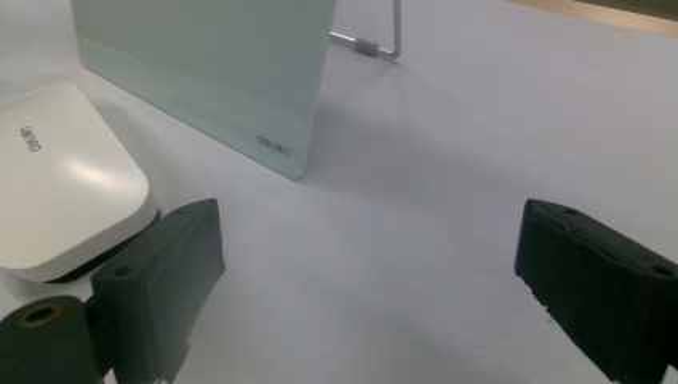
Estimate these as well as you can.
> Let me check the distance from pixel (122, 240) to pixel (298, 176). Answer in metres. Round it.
approx 0.08 m
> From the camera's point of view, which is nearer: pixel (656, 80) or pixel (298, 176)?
Pixel (298, 176) is in front.
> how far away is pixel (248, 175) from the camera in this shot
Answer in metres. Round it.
I'd estimate 0.19 m.
